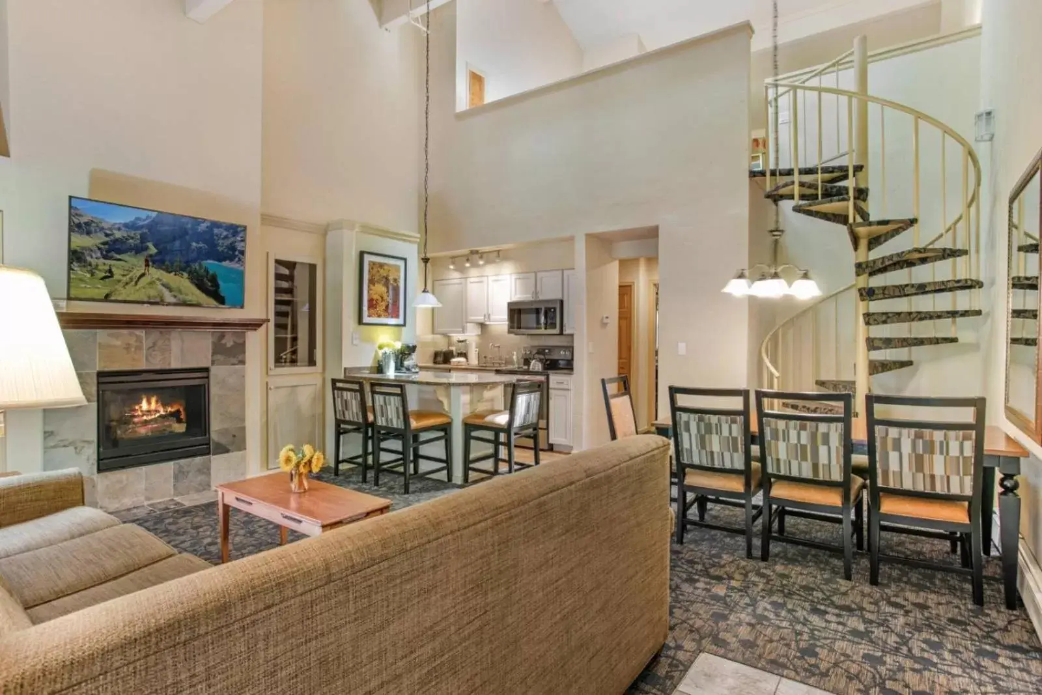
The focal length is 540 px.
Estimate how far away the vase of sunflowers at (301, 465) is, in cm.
281.8
